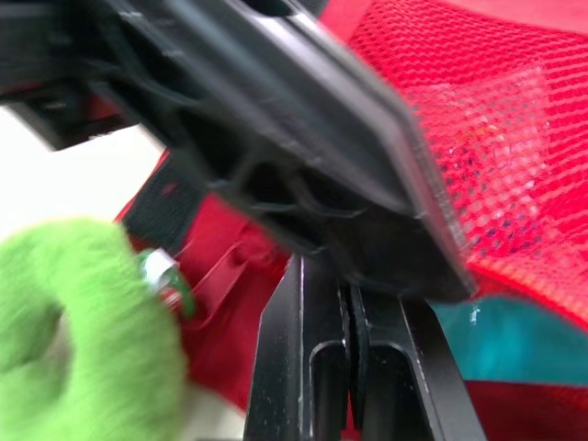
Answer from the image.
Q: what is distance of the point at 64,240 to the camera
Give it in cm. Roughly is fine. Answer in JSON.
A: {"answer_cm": 11}
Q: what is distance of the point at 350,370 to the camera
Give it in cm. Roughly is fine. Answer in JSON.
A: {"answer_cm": 6}
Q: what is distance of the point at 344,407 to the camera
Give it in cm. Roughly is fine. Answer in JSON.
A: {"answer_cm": 6}
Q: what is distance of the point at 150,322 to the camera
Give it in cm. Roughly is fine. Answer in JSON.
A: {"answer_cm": 11}
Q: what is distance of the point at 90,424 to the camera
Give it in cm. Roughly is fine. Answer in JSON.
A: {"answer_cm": 10}
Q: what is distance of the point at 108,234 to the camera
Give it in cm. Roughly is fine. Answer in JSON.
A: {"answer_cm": 12}
